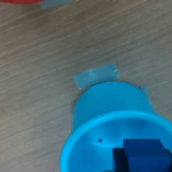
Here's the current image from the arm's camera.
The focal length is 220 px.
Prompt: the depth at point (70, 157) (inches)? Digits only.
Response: 7.1

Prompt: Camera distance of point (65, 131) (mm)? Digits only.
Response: 250

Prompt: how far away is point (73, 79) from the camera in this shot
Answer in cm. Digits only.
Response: 22.2

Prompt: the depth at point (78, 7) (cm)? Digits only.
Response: 19.3

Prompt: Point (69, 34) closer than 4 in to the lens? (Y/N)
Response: N.

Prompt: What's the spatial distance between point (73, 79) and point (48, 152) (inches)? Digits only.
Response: 3.9

